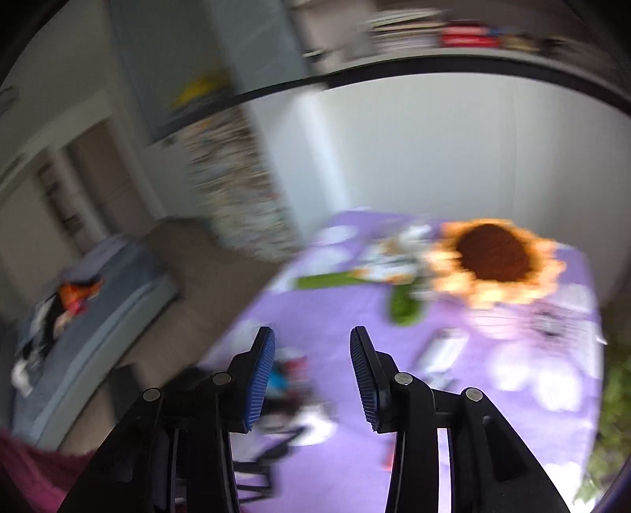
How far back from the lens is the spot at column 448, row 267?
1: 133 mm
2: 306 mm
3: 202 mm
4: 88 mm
2
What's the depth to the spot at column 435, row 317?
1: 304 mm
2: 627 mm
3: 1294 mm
1
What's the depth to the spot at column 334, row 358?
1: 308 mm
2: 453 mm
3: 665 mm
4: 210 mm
1
